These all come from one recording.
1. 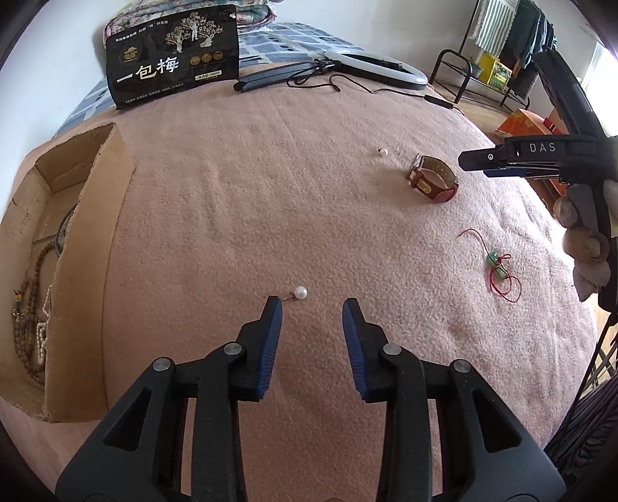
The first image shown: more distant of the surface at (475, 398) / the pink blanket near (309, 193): the pink blanket near (309, 193)
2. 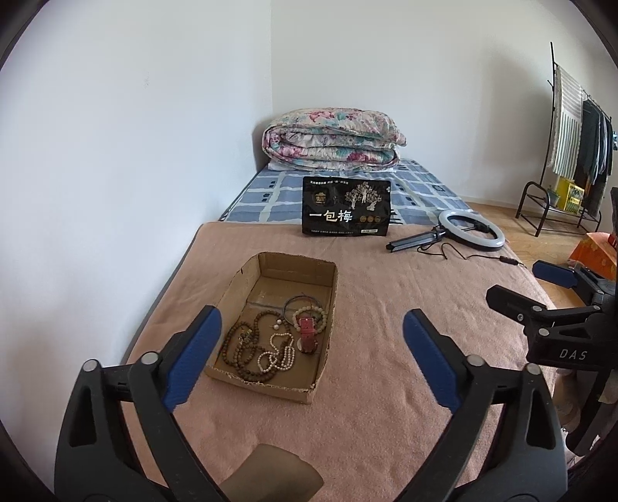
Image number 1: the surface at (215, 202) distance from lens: 18.8 cm
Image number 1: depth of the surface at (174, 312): 13.8 cm
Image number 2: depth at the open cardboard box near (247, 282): 44.4 cm
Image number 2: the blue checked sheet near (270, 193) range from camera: 95.4 cm
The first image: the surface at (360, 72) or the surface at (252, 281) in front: the surface at (252, 281)
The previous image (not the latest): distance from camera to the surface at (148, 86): 26.0 cm
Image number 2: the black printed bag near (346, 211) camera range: 61.3 cm
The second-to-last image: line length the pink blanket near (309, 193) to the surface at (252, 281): 9.2 cm
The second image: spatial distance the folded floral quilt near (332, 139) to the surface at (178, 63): 85.8 cm
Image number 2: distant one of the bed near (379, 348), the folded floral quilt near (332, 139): the folded floral quilt
